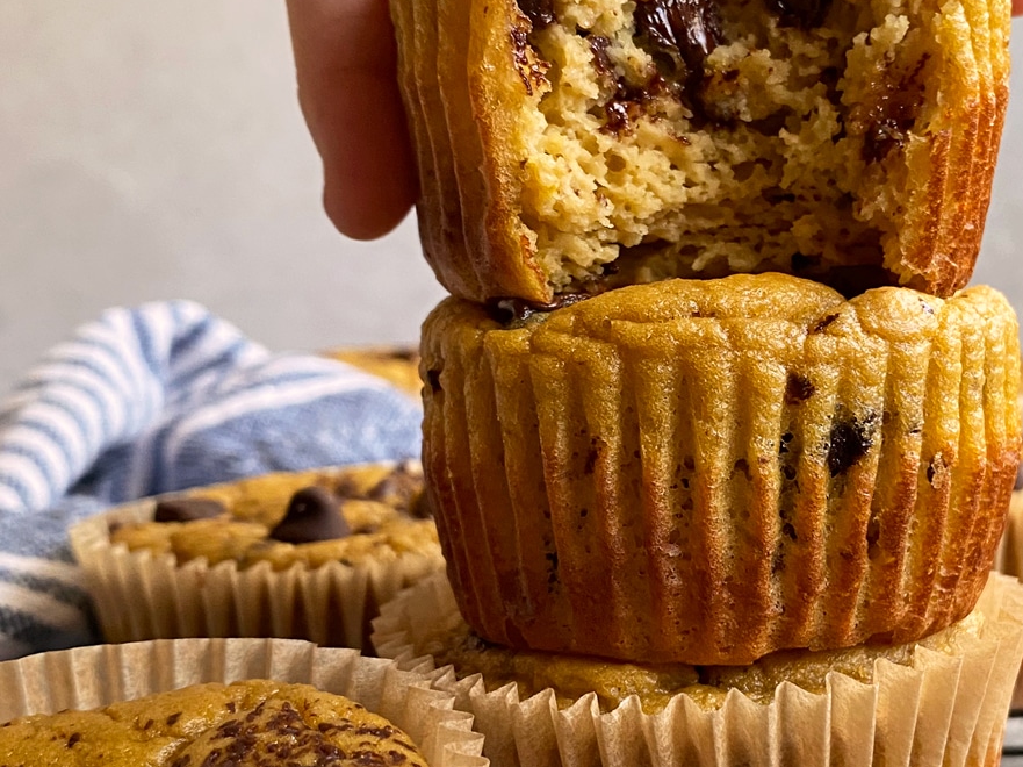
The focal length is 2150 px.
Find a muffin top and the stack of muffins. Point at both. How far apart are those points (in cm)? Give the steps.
Muffin top: at (674, 678), depth ≈ 23.5 cm
Stack of muffins: at (718, 444), depth ≈ 22.5 cm
Gap in the image plane ≈ 2.6 cm
Depth gap = 23.5 - 22.5 = 1.0 cm
Distance = √(gap in the image plane² + depth gap²) = √(2.6² + 1.0²) = 2.8 cm
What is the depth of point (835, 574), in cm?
23.1
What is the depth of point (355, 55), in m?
0.25
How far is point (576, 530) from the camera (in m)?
0.23
